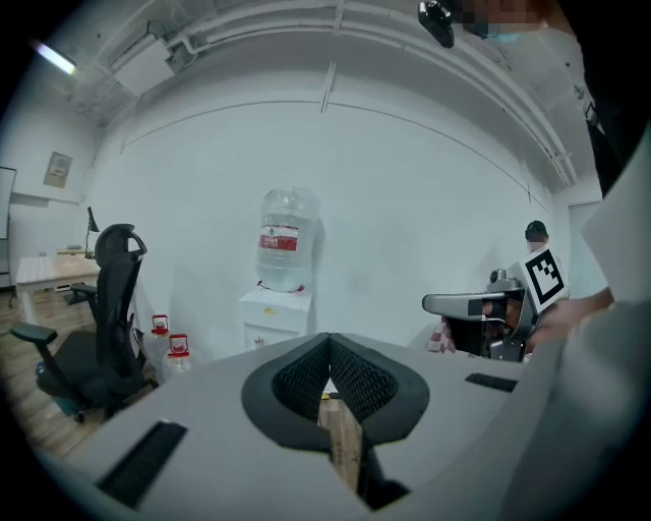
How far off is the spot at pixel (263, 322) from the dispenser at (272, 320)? 1.5 in.
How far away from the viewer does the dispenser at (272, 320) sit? 22.6 in.
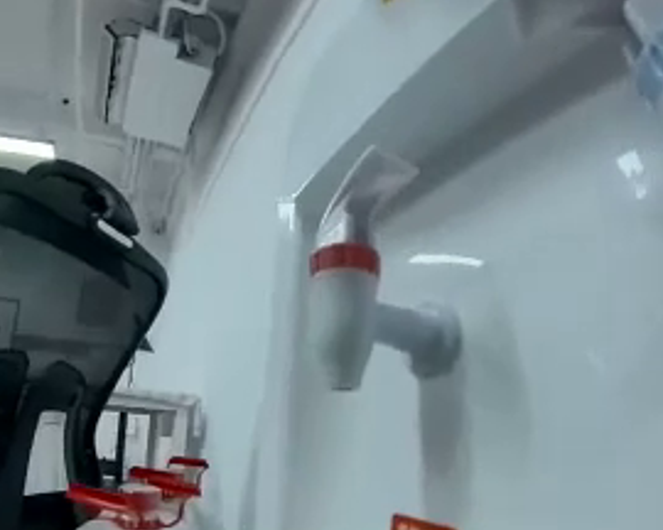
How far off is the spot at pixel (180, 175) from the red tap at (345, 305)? 162.2 in.
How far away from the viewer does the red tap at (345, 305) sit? 4.4 in.
